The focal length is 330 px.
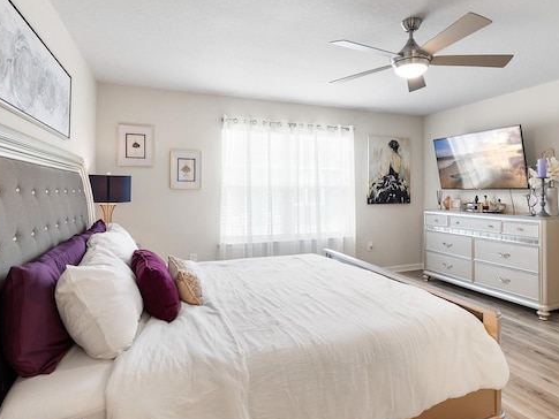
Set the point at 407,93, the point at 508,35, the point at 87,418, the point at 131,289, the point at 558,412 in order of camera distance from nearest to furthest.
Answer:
the point at 87,418 < the point at 131,289 < the point at 558,412 < the point at 508,35 < the point at 407,93

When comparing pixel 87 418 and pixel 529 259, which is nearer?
pixel 87 418

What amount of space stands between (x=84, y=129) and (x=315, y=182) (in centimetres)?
278

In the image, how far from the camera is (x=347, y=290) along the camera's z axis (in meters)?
2.11

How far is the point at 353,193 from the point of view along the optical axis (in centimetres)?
486

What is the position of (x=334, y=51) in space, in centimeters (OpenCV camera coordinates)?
(49, -138, 284)

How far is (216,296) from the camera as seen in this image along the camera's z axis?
82.0 inches

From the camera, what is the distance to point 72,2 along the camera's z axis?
2.24 meters

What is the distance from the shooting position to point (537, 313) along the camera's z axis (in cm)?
339

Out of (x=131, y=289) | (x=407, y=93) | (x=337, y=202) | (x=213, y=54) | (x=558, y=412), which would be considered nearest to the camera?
(x=131, y=289)

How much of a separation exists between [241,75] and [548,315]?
13.3 ft

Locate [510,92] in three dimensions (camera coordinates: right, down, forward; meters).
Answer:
(2.89, -1.47, 3.97)

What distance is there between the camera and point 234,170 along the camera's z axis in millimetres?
4344

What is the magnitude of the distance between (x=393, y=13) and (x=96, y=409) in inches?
105

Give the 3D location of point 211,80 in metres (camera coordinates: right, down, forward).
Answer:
(-0.74, -1.42, 3.66)

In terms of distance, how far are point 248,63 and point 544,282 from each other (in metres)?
3.70

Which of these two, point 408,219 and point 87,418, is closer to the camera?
point 87,418

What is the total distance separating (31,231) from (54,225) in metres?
0.33

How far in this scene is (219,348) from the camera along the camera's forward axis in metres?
1.37

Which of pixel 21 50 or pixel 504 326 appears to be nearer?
pixel 21 50

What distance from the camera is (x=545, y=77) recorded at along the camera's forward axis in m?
3.42

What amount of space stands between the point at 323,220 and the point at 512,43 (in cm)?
296

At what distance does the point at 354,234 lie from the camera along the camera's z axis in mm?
4896
